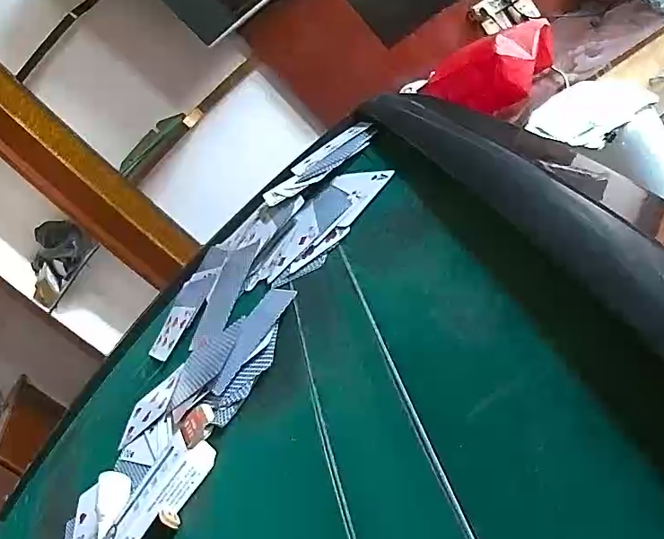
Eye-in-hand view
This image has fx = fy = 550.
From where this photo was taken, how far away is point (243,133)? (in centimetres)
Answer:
154.8 centimetres.
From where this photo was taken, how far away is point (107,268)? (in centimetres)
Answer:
154.2 centimetres.
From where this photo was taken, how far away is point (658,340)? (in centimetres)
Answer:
15.2 centimetres.
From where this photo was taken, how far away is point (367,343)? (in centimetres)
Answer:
28.3 centimetres.
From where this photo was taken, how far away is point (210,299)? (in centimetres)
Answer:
49.1 centimetres.
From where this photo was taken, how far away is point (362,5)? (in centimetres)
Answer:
144.1 centimetres.
